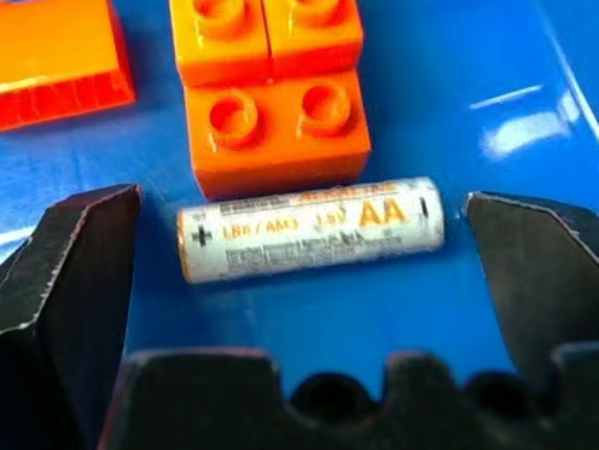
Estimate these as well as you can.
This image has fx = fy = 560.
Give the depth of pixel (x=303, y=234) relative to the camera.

9.9 cm

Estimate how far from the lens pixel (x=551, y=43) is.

12.2 cm

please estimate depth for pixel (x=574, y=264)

7.6 cm

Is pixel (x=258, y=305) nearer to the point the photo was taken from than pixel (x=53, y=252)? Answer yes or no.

no

